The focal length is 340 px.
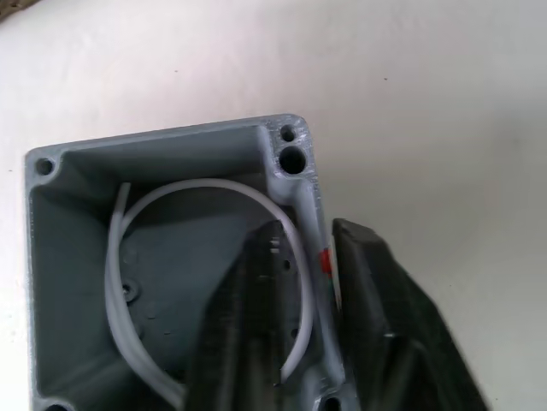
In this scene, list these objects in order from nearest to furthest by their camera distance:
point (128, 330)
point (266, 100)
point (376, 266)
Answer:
point (376, 266) < point (128, 330) < point (266, 100)

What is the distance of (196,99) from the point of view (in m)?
0.130

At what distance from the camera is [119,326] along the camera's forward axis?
0.322 ft

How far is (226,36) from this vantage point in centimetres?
13.6

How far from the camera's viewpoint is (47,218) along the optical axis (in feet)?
0.278

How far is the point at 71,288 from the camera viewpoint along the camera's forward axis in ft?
0.291

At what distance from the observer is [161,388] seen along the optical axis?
0.095 meters

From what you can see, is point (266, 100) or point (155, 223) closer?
point (155, 223)

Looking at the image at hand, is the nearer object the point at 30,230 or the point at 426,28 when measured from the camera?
the point at 30,230

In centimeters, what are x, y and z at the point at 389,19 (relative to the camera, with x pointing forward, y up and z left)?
(13.7, 7.6, -4.7)

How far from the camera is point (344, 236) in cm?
8.4

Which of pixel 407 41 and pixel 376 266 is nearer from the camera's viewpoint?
pixel 376 266

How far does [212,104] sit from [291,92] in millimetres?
31

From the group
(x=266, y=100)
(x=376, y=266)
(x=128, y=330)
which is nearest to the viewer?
(x=376, y=266)

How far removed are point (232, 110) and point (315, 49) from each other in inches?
1.68

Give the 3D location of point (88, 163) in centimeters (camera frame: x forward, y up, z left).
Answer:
(8.7, 1.1, 4.9)

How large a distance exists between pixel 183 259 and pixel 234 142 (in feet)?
0.146

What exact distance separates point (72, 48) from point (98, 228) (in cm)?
8.0

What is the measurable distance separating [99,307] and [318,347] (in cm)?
6.4

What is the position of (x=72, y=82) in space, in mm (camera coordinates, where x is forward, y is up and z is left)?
(130, 48, 79)

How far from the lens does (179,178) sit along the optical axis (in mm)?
107

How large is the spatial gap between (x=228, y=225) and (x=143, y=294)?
3.5 centimetres

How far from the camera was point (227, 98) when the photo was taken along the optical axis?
132 mm
